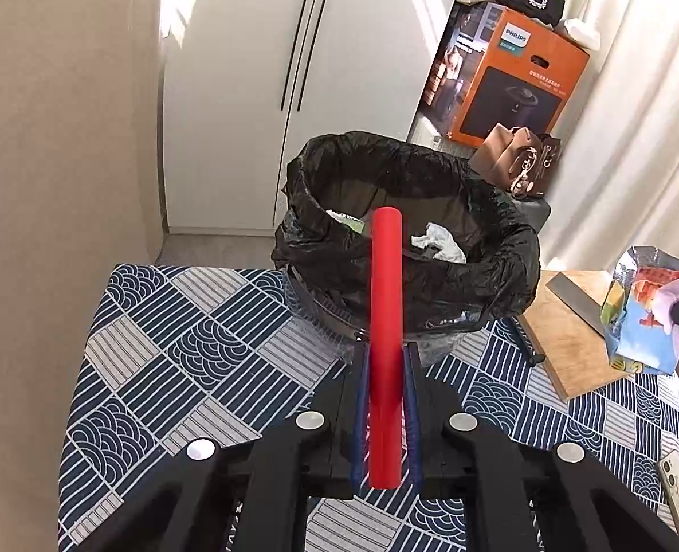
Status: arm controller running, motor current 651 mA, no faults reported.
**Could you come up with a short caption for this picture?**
Gripper holding a red rod near a lined bin

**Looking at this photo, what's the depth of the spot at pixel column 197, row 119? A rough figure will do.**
roughly 117 centimeters

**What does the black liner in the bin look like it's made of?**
Thin black plastic

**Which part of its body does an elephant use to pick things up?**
An elephant picks things up with its trunk.

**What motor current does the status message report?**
The reported motor current is 651 mA.

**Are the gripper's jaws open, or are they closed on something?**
The jaws are closed around a long red stick-like object.

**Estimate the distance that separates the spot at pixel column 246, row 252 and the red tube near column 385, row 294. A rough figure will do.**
roughly 149 centimeters

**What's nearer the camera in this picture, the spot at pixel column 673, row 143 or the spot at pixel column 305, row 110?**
the spot at pixel column 673, row 143

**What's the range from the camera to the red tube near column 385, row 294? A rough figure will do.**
roughly 13 centimeters

